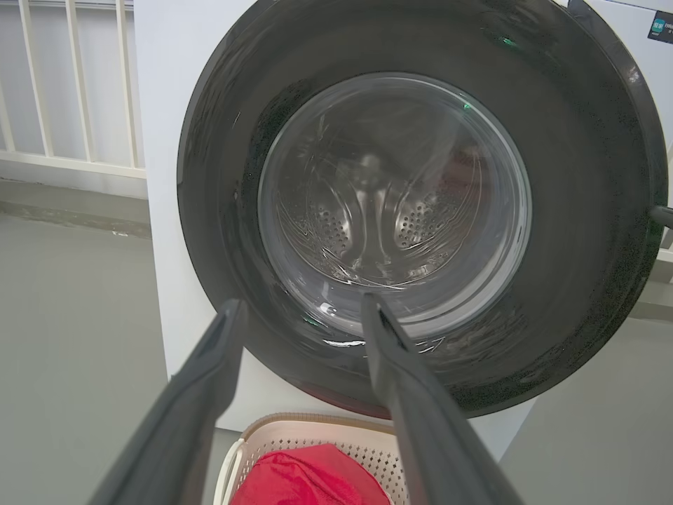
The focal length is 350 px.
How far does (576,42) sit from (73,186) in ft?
5.352

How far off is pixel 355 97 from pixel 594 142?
22.8 cm

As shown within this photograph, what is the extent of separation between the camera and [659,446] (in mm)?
729

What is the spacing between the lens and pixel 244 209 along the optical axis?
0.406 m

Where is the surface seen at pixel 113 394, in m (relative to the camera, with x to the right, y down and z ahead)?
(-0.434, 0.278, 0.629)

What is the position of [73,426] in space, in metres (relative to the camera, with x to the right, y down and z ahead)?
(-0.459, 0.306, 0.554)

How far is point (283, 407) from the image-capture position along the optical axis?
1.794ft

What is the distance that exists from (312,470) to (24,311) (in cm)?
83.5

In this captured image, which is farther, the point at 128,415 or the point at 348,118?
the point at 128,415

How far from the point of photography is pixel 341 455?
1.579 ft

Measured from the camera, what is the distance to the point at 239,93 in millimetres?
338

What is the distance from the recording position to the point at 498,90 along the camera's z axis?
322 millimetres

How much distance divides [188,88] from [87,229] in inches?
47.37

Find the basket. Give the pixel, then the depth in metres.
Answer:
(315,429), 0.507 metres

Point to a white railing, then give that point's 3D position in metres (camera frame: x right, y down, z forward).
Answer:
(41, 83), at (-1.036, -0.594, 1.070)

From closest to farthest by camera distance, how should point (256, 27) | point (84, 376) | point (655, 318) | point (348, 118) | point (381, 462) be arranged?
point (256, 27) → point (348, 118) → point (381, 462) → point (84, 376) → point (655, 318)

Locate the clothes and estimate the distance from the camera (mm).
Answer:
[306,480], 424 mm

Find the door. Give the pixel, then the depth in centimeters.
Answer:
(567,174), 33.7 centimeters

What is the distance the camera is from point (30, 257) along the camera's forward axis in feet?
3.287

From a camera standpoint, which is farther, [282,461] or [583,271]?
[282,461]

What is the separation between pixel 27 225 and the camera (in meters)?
1.205
